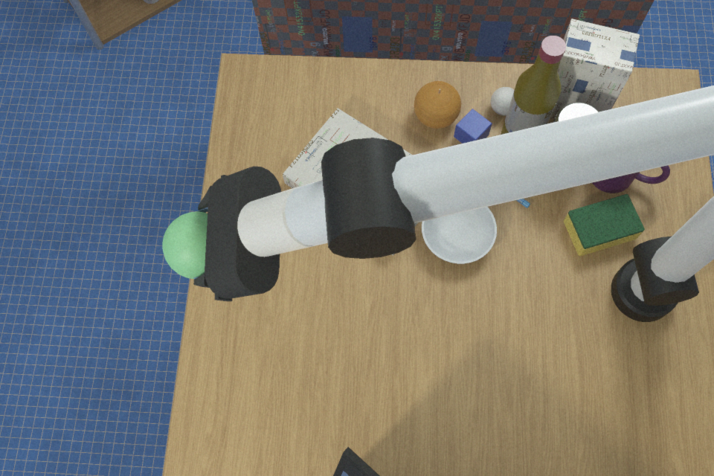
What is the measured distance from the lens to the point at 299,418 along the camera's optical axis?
3.356 ft

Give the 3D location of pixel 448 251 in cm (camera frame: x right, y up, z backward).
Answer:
(13.1, -2.0, -109.8)

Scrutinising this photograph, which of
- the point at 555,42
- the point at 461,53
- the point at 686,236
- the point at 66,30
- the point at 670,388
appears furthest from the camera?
the point at 66,30

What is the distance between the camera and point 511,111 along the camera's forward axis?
108.6 centimetres

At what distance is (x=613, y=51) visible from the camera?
3.382ft

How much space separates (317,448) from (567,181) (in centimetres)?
58.0

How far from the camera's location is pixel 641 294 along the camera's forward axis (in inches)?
40.31

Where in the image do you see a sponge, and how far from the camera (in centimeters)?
(603, 224), 107.4 centimeters

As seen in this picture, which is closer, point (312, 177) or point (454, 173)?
point (454, 173)

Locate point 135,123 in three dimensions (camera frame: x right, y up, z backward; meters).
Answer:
(-0.589, 0.306, -2.051)

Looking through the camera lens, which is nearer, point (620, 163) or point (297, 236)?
point (620, 163)

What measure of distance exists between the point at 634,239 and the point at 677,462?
307mm

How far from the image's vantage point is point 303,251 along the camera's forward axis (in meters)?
1.108

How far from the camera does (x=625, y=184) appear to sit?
3.624ft

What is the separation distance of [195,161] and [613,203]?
121.6 centimetres

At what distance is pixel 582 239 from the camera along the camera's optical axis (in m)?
1.067

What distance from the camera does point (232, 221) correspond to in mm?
675

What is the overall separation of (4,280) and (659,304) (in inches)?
60.99

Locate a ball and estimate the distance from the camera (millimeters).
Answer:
[501,100], 1146 millimeters
